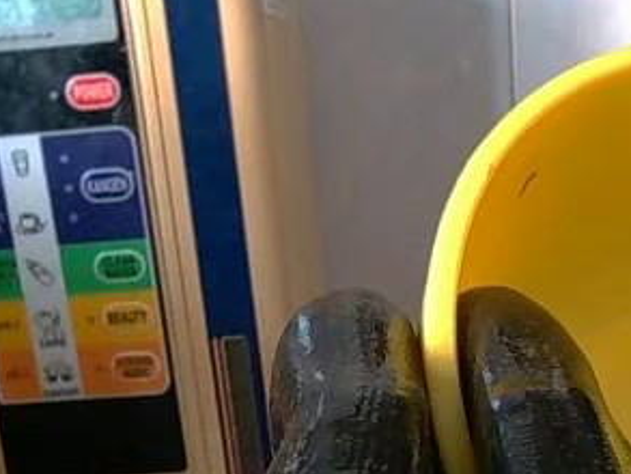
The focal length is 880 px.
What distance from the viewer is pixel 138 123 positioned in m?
0.32

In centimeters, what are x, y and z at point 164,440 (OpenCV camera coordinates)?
(-5.8, 7.8, 33.3)

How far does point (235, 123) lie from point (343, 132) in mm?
169

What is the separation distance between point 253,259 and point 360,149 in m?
0.17

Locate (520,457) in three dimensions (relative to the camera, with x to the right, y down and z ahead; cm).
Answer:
(1.6, 1.7, 6.6)

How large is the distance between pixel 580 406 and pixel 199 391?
271 mm

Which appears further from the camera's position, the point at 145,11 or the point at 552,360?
the point at 145,11

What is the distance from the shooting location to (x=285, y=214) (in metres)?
0.33

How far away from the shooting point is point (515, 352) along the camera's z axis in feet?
0.26

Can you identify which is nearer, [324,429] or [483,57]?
[324,429]

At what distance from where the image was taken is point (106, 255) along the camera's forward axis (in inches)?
12.74

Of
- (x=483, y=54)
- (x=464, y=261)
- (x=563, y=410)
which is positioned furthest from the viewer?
(x=483, y=54)

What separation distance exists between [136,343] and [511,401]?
10.63 inches

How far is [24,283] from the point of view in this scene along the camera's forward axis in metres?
0.33

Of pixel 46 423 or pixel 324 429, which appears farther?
pixel 46 423

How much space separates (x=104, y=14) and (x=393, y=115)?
198 mm

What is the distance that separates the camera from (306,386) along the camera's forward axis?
3.13 inches

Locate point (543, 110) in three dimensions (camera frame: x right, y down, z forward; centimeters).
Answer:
(3.0, -1.7, 11.5)

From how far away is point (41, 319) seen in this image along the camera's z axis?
32.9 centimetres

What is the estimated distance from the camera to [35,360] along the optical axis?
1.089ft

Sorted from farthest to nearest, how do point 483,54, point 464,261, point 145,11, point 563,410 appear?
point 483,54 > point 145,11 > point 464,261 > point 563,410

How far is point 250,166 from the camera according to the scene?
1.040 ft

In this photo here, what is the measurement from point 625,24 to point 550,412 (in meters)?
0.43
